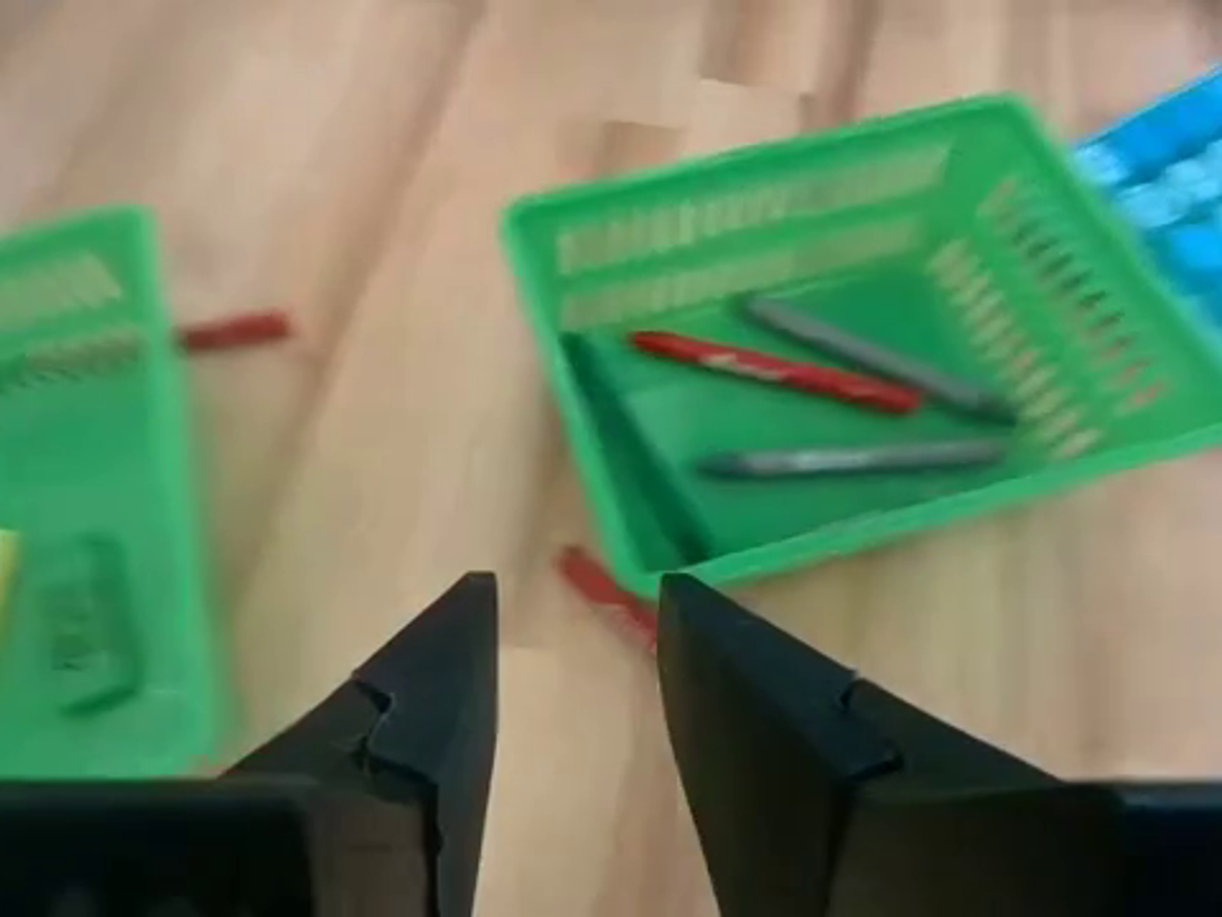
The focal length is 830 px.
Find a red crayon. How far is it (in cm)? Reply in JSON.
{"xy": [726, 357], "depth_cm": 25.3}
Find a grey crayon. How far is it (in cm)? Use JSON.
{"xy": [772, 314], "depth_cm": 26.0}
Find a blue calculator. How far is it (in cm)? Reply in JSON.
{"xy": [1207, 166], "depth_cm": 25.5}
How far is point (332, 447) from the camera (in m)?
0.255
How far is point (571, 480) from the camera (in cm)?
24.7
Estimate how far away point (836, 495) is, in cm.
23.7
